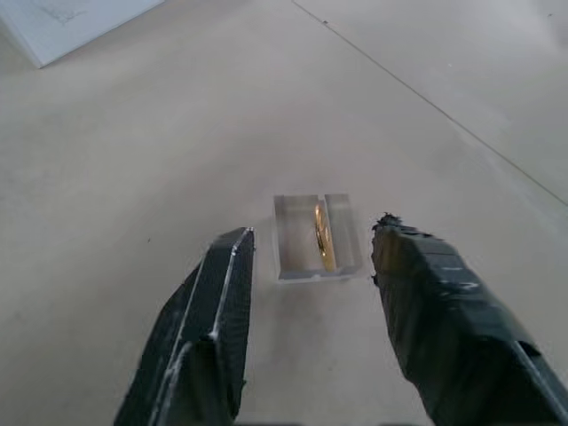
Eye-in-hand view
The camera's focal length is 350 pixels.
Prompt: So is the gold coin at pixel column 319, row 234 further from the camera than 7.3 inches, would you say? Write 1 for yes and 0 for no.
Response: 0

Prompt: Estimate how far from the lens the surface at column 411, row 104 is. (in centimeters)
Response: Close to 17.4 centimeters.

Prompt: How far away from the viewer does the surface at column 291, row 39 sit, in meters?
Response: 0.184 meters, roughly.

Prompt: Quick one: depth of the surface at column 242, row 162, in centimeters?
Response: That's 14.2 centimeters.

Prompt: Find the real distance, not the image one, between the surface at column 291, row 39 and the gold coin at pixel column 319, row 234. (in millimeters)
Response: I'd say 112 millimeters.

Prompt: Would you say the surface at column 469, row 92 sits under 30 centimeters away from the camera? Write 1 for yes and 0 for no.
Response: 1

